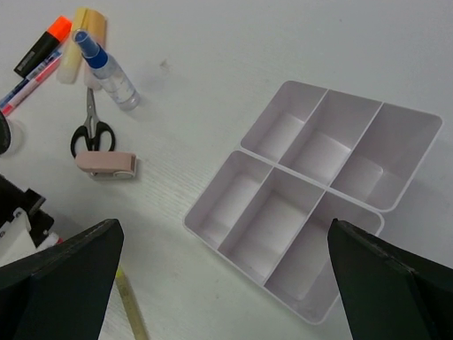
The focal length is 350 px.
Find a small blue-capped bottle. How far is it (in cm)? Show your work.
Location: (106, 69)
Edges: (95, 76), (116, 61)
Size in pixels = √((116 - 95)² + (76 - 61)²) = 26 px
Actual size ≈ 2.8 cm
Depth = focal length × actual size / size in pixels = 350 × 2.8 / 26 = 37.7 cm
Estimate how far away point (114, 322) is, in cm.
38.6
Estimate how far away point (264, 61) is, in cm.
45.7
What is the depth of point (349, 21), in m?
0.459
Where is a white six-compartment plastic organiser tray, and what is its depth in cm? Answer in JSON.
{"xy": [326, 155], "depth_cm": 41.0}
